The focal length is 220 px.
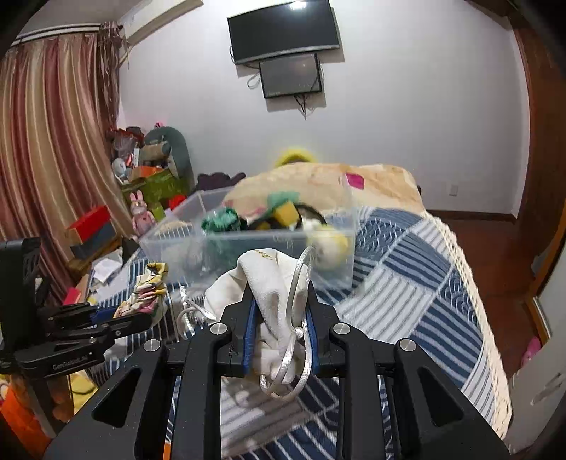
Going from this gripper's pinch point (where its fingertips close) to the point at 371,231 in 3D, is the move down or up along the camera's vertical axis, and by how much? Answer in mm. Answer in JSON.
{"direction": "up", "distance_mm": 41}

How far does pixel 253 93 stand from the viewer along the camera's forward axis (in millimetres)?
1327

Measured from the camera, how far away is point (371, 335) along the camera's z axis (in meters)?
0.160

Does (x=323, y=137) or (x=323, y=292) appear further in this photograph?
(x=323, y=137)

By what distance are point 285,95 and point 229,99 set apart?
0.443m

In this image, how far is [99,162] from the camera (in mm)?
1288

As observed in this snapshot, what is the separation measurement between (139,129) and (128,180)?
56.7 cm

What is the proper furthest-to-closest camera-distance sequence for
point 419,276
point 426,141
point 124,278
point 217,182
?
point 426,141
point 217,182
point 124,278
point 419,276

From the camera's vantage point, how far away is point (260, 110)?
1.392m

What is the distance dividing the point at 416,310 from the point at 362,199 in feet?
1.716

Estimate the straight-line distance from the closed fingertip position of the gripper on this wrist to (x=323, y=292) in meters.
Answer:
0.100

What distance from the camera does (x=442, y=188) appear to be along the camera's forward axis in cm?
132.6

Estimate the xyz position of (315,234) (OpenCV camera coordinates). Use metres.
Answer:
(0.032, -0.001, 0.183)

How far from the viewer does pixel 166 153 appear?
1.529m

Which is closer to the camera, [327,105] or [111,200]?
[327,105]

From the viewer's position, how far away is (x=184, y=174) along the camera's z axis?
1670 mm

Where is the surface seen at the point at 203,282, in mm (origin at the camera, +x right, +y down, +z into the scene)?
(-90, 59, 257)

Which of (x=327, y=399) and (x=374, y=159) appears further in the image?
(x=374, y=159)

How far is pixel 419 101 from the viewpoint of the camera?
105.3 cm

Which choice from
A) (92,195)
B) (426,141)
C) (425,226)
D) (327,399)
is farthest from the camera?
(92,195)

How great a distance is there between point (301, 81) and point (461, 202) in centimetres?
155.5

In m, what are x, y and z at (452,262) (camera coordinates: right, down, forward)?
(0.210, 0.033, 0.197)

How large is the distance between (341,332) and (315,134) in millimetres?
1541

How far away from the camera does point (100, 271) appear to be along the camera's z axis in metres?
0.690

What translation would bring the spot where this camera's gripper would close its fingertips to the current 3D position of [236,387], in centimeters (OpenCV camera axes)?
(-3.3, 8.5, 1.2)

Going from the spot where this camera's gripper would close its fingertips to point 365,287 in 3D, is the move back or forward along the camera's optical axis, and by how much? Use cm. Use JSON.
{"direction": "forward", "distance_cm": 7.6}

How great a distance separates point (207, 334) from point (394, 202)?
699 millimetres
